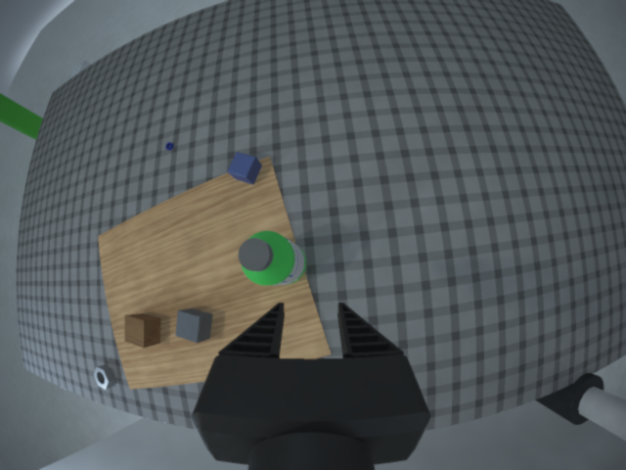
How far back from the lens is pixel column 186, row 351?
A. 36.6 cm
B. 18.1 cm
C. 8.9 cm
A
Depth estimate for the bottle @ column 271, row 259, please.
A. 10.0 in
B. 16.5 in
A
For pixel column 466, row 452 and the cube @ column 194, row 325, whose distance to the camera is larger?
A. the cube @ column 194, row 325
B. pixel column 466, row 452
B
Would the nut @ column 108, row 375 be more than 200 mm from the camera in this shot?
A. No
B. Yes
B
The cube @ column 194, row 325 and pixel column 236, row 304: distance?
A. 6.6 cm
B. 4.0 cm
A
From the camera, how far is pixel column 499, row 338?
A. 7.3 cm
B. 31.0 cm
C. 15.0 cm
B
